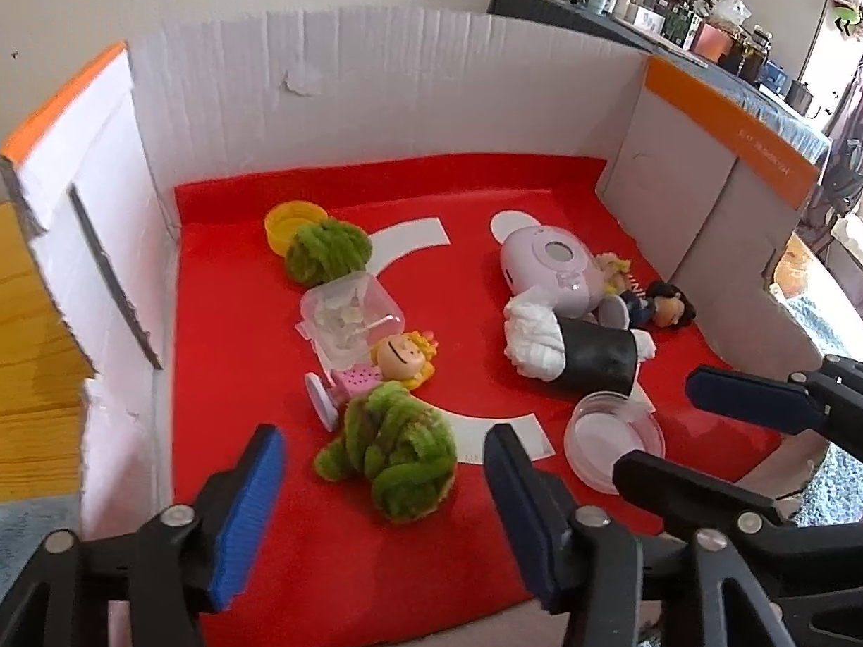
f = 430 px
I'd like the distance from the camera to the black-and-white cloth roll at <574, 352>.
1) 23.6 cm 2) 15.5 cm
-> 2
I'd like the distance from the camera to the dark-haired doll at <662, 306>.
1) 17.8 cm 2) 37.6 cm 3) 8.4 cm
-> 1
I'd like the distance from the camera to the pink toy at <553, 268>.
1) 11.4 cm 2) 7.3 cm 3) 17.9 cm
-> 3
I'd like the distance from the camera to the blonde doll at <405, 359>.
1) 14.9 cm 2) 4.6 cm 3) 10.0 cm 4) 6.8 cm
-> 1
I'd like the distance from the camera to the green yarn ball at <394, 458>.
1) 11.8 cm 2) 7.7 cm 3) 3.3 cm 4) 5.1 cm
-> 1
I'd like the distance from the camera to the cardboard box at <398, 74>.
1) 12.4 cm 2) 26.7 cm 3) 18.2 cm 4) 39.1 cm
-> 3
